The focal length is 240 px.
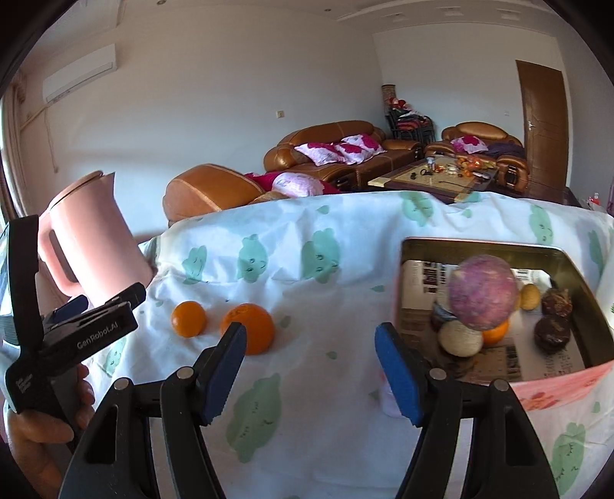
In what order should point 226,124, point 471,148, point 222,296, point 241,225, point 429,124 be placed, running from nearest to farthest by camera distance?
point 222,296 < point 241,225 < point 226,124 < point 471,148 < point 429,124

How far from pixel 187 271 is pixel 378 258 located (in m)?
0.263

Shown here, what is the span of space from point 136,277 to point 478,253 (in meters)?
0.468

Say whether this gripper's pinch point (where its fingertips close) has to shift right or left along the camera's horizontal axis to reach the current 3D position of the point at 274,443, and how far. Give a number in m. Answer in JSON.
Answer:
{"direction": "left", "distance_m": 0.024}

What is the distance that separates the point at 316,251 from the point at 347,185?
198.8cm

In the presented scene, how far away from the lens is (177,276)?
311 mm

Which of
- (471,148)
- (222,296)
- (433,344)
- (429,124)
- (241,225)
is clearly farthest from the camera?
(429,124)

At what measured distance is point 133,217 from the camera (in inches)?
67.92

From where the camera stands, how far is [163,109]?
1.549 m

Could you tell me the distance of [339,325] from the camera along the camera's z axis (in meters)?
0.200

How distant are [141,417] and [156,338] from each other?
20.2 cm

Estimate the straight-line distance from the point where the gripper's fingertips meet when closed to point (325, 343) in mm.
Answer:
62

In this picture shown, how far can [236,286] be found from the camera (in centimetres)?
27.1

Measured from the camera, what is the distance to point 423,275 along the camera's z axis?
0.217m

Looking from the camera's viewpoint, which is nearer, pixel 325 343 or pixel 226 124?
pixel 325 343

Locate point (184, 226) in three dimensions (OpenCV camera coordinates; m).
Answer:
(-0.204, -0.062, 0.341)

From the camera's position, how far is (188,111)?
67.74 inches

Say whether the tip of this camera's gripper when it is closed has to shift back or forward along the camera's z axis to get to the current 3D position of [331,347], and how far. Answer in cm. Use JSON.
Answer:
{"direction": "forward", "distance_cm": 5.1}

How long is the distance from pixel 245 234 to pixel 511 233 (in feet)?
1.063

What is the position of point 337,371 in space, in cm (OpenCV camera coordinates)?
(2.0, 7.9, 16.2)

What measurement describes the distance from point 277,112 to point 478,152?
2681 millimetres

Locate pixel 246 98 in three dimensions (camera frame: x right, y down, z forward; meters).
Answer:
(-0.700, -1.836, 2.059)

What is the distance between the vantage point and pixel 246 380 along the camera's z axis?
0.553ft

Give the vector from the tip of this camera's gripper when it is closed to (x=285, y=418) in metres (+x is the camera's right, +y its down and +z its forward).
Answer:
(-0.017, 0.067, 0.005)

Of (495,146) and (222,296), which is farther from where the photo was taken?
(495,146)

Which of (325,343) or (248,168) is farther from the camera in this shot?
(248,168)

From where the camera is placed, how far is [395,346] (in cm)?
8.9
